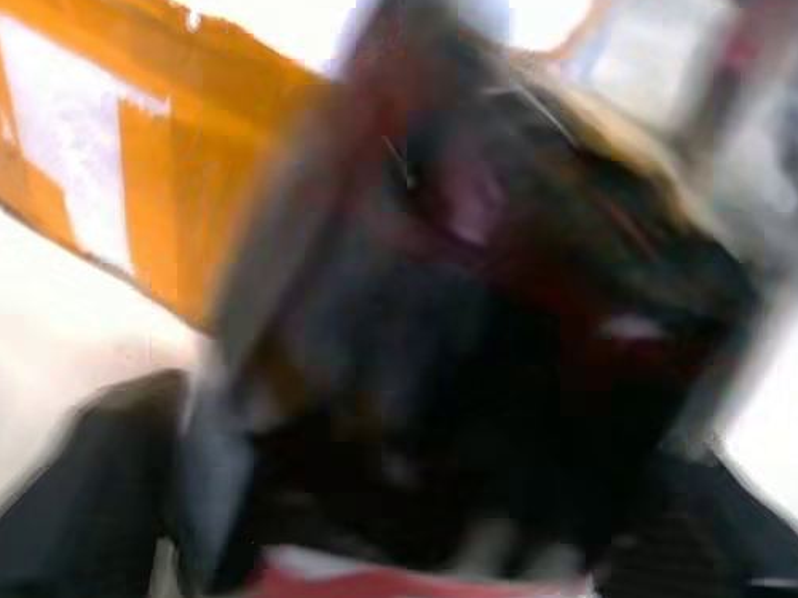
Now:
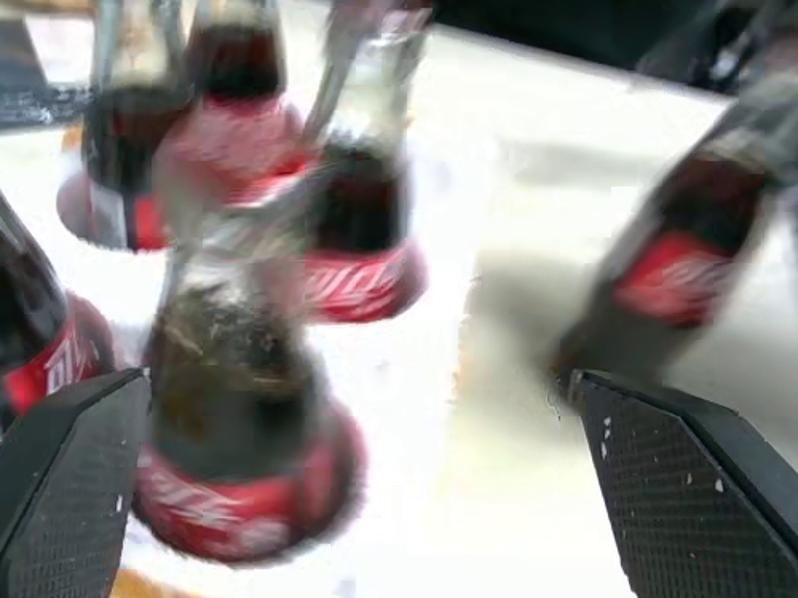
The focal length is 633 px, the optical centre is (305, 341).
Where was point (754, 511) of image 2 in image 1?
on the gripper
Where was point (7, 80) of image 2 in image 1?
out of view
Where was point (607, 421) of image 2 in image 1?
on the gripper
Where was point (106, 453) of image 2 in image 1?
on the gripper
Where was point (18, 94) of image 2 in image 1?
out of view
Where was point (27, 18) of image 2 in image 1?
out of view
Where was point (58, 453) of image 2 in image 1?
on the gripper
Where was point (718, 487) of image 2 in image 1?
on the gripper
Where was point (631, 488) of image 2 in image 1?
on the gripper
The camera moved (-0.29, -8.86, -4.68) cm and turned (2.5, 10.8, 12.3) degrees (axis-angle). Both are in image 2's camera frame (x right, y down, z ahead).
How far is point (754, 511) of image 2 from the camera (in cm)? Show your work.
Match in image 1: it moves with the camera, so can't triangulate
Estimated depth ≈ 6.3 cm
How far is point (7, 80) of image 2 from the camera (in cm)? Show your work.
Match in image 1: out of view, so can't triangulate
Estimated depth ≈ 49.9 cm
